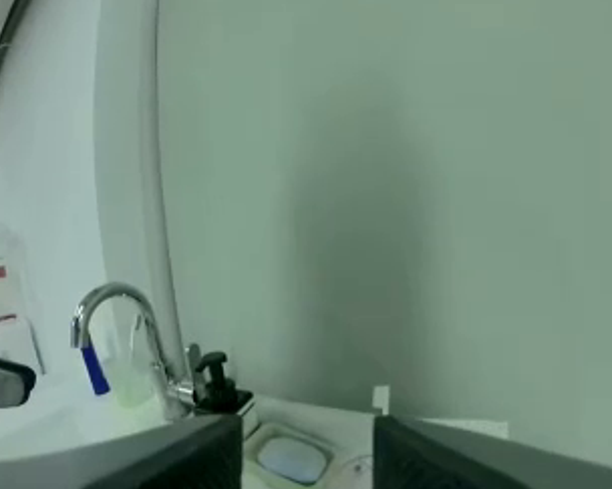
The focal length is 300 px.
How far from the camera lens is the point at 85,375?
2.186 ft

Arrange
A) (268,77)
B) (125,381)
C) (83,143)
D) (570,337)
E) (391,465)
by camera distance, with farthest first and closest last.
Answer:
(83,143), (268,77), (125,381), (570,337), (391,465)

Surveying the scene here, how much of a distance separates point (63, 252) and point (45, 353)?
2.257 feet

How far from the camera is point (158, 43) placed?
2.442 feet

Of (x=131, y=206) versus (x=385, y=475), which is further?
(x=131, y=206)

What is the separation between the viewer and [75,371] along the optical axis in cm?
68.4

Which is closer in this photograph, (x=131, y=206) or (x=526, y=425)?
(x=526, y=425)

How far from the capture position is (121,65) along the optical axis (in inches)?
26.91

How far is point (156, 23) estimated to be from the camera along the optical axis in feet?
2.47

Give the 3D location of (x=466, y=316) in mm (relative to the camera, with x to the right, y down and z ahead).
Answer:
(248, 110, 432)

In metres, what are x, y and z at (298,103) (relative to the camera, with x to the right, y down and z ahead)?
(-0.013, -0.263, 0.543)

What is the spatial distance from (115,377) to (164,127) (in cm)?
61.0

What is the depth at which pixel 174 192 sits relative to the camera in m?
0.72

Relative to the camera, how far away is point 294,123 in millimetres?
549

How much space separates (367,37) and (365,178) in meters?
0.25

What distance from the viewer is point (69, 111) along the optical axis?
2.337ft

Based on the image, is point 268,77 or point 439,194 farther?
point 268,77

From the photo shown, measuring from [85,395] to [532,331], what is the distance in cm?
89.8

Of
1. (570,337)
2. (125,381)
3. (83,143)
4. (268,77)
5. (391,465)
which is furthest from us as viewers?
(83,143)

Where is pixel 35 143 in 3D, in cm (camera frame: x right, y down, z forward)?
(-102.6, -39.9, 90.9)

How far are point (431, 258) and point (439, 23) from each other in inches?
15.14

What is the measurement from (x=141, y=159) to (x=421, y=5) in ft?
2.35

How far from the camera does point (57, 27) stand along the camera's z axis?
0.81 meters
